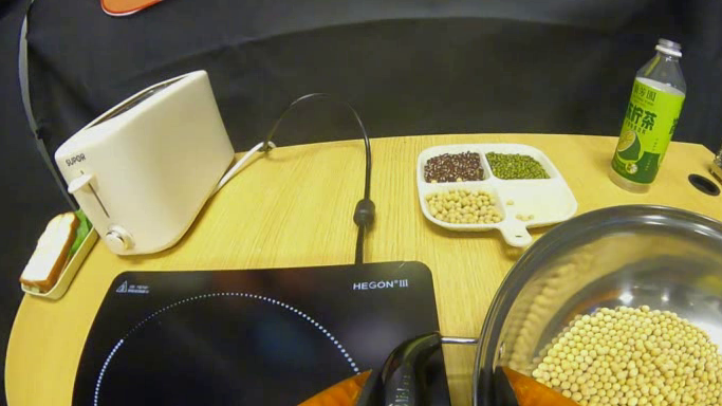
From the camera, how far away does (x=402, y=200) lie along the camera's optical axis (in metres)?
0.338

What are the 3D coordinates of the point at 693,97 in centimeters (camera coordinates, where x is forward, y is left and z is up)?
(35.7, -57.1, 25.0)

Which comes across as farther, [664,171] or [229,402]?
[664,171]

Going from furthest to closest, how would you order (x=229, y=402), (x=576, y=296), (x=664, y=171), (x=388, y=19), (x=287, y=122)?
(x=287, y=122), (x=388, y=19), (x=664, y=171), (x=576, y=296), (x=229, y=402)

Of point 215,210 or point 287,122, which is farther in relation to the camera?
point 287,122

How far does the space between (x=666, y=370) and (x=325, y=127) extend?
1.879 ft

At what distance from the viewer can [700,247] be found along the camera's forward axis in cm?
14.2

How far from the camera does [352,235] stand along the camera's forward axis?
1.004 ft

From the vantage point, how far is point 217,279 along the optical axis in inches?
8.87

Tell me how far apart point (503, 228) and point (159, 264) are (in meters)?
0.344

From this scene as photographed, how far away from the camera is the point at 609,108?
18.29 inches

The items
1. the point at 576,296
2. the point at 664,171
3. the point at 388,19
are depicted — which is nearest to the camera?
the point at 576,296

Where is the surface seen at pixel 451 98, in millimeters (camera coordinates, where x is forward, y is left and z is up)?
(524, -141, 200)

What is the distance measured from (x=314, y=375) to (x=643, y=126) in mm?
372

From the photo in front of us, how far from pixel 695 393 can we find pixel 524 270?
16.1 cm

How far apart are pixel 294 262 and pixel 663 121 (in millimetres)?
384

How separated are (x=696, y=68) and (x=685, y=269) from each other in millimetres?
519

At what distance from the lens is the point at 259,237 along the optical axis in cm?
32.5

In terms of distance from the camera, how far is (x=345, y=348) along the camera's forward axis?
0.548ft

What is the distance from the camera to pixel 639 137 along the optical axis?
254 millimetres

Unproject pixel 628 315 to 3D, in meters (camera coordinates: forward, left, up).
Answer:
(0.165, -0.179, -0.086)

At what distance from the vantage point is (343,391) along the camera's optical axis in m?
0.118

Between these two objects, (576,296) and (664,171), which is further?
(664,171)
